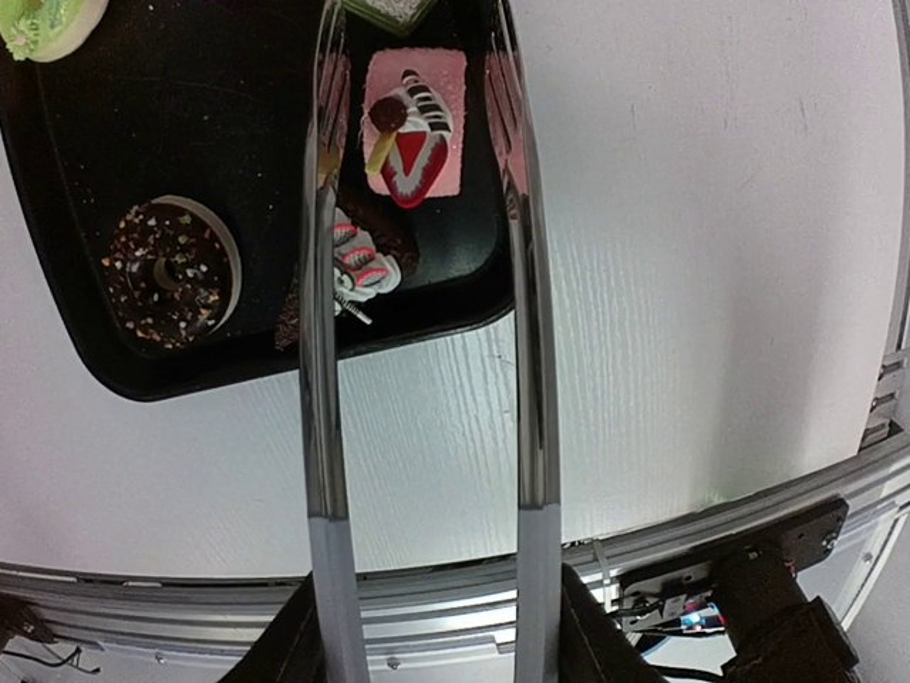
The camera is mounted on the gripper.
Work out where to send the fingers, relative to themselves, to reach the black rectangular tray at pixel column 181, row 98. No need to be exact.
left 12 centimetres, up 11 centimetres, forward 16 centimetres
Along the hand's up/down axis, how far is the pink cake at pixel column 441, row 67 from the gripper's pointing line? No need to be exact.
up 11 centimetres
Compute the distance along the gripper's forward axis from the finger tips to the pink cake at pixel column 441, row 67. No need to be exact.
12 centimetres
